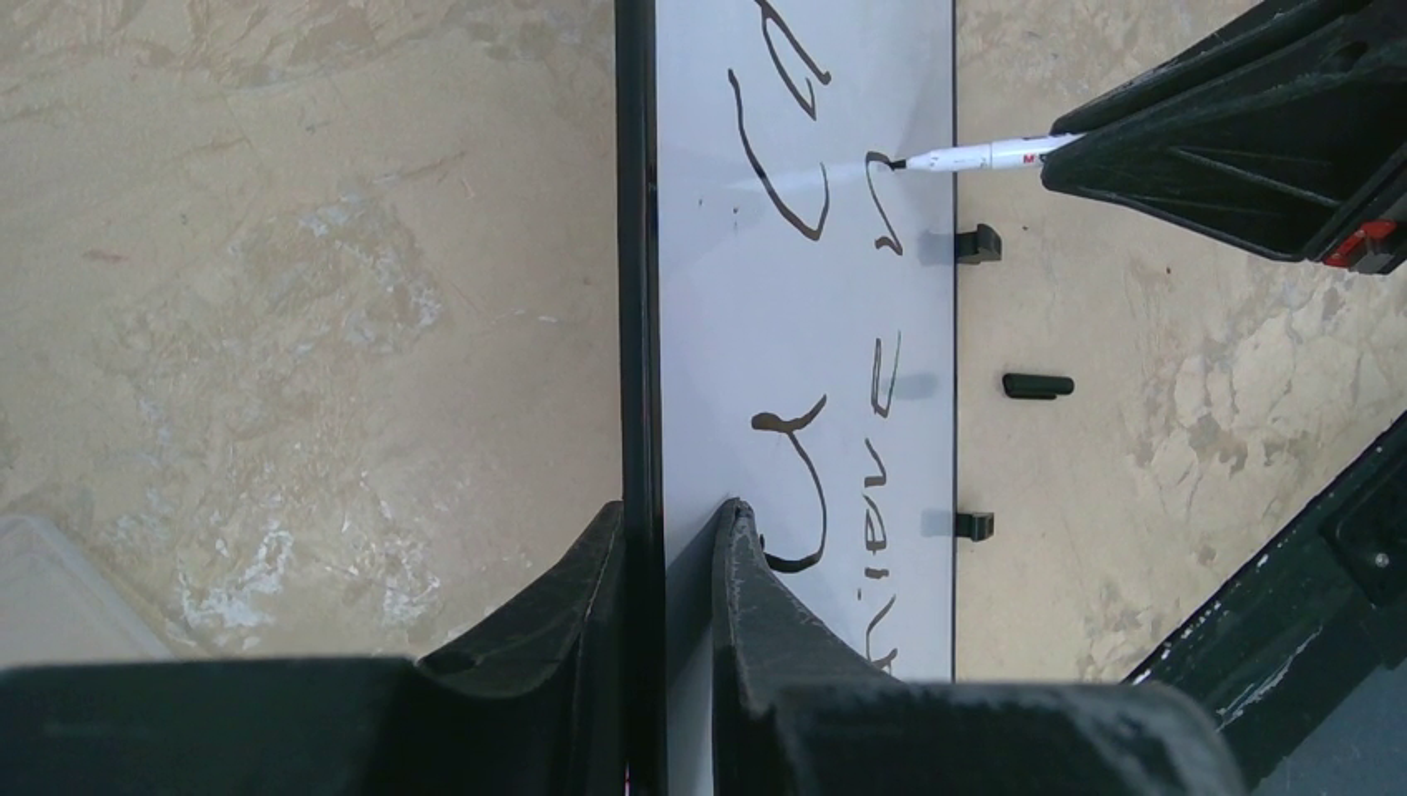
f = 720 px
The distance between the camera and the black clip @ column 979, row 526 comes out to 39.2 cm.
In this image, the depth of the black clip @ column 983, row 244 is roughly 37.7 cm.
